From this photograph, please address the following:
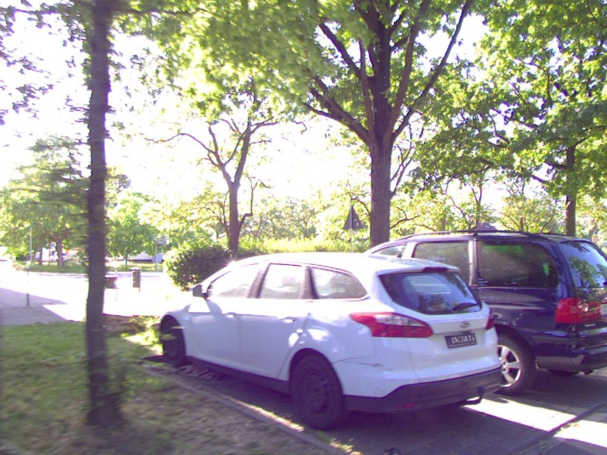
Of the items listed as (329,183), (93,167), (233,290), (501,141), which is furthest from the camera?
(329,183)

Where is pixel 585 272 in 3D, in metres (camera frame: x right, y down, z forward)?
(2.94, 0.46, 5.93)

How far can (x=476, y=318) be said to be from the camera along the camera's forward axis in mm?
4776

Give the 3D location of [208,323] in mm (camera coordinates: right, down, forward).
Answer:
(-1072, 1031, 6123)

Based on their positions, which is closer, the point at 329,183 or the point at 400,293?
the point at 400,293

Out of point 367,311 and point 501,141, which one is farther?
point 501,141

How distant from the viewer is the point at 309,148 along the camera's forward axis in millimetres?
22184

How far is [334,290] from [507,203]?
31.2 metres

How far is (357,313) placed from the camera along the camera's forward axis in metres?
4.55

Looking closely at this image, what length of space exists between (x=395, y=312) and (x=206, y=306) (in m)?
2.54

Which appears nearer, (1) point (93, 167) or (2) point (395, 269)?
(1) point (93, 167)

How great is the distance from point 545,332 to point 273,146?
16943 mm

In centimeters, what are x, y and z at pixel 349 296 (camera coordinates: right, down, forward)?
(39, 57, 473)

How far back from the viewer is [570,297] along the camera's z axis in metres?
5.84

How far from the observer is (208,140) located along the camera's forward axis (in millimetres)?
20513

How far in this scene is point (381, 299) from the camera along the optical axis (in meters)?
4.51

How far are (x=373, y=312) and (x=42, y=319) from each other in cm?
894

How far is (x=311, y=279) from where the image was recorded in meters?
5.11

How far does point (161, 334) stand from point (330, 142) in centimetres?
1892

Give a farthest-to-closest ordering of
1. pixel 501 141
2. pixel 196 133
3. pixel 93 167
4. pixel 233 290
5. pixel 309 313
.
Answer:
pixel 501 141
pixel 196 133
pixel 233 290
pixel 309 313
pixel 93 167

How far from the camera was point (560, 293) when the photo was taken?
18.9 ft

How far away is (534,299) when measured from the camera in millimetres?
5919

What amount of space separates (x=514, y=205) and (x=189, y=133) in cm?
2353
